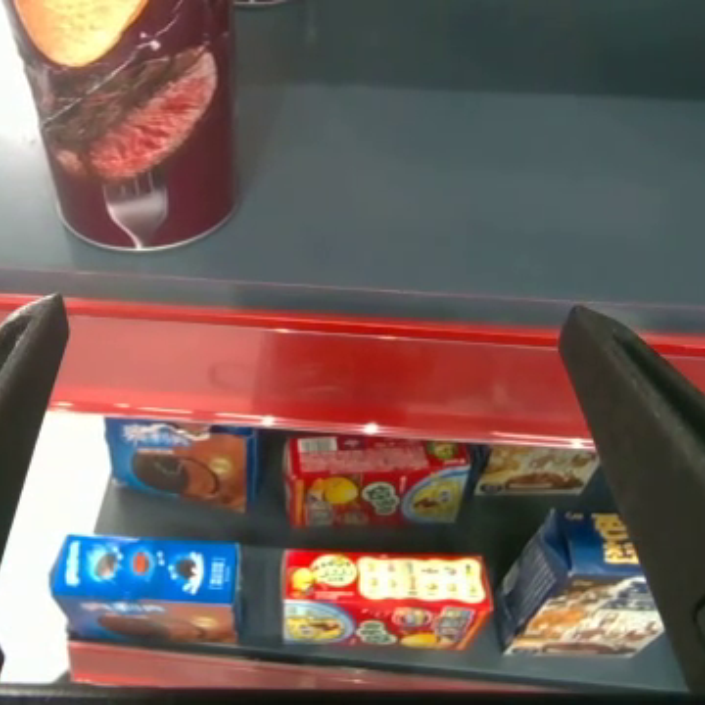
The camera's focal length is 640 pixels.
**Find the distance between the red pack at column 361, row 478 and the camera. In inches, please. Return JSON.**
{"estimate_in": 22.1}

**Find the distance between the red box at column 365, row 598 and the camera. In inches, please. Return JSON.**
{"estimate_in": 19.0}

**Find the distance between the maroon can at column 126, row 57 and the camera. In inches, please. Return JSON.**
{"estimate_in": 7.0}

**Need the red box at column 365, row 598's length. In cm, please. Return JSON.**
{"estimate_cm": 15.5}

